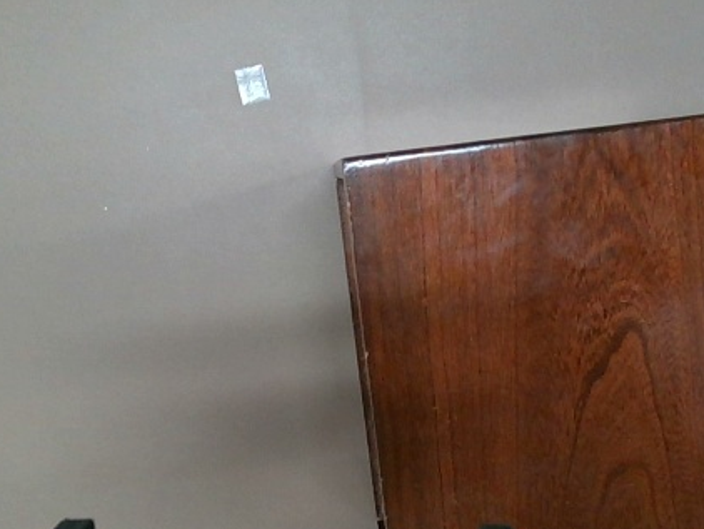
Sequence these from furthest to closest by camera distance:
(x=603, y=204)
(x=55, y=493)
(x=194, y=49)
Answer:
1. (x=55, y=493)
2. (x=194, y=49)
3. (x=603, y=204)

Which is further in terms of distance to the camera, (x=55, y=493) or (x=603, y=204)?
(x=55, y=493)

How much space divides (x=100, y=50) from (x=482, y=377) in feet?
1.332

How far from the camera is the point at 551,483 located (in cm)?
39.3

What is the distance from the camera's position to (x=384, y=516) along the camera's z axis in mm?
395

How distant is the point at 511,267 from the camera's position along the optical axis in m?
0.372

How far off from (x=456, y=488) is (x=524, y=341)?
99 millimetres

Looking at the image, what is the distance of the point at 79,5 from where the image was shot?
1.737 feet

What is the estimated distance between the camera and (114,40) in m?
0.535

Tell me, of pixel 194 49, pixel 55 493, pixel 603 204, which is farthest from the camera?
pixel 55 493

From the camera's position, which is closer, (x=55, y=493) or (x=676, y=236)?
(x=676, y=236)

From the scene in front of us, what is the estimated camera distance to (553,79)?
56.6 cm

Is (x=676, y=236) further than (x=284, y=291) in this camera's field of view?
No

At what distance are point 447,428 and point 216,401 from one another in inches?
10.65

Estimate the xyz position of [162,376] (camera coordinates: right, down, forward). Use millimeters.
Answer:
(-172, 101, 576)

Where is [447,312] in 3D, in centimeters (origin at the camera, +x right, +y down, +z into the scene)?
(5.5, 2.8, 37.3)

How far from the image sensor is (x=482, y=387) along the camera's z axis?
1.251ft

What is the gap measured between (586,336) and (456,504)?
0.128 meters

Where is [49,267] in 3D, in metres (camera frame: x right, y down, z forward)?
(-0.265, 0.003, 0.556)

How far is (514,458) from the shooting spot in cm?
38.9

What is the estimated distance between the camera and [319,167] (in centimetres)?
56.1

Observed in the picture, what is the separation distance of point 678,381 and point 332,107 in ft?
1.106

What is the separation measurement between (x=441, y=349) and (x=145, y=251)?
0.302 m
